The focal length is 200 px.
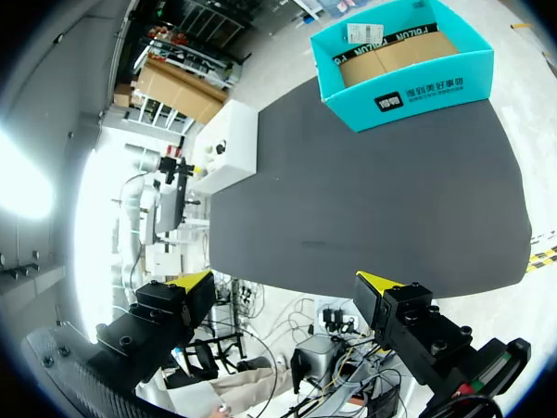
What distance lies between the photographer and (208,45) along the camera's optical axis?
272.0 cm

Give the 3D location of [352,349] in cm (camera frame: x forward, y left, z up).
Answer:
(89.0, -43.3, -84.9)

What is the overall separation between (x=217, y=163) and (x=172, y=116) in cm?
446.0

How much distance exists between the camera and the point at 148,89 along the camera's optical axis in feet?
8.456

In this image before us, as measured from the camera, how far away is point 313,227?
20.49 inches

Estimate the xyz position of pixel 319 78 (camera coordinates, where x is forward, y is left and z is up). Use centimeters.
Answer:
(35.9, -8.8, 29.0)

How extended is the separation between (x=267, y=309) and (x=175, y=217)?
3.933ft

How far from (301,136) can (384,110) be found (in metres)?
0.292

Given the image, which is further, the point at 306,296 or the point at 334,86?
the point at 306,296

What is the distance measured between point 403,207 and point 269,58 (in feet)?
10.466

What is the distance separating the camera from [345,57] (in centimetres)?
46.1

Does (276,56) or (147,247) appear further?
(147,247)

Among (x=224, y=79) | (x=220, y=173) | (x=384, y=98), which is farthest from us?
(x=224, y=79)

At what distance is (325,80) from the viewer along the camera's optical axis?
0.380 m

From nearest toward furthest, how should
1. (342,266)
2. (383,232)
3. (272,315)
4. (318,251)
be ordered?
(383,232)
(342,266)
(318,251)
(272,315)

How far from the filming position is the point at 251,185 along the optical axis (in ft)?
2.461

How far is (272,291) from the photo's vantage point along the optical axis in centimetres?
166.4

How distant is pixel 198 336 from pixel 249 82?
3853mm

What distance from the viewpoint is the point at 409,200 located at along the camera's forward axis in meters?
0.347

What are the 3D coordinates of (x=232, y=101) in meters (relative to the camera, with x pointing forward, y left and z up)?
(0.700, 0.193, 0.437)

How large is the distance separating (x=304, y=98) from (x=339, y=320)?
3.869 ft

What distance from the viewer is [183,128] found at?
486.3cm

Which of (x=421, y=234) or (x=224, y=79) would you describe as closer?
(x=421, y=234)
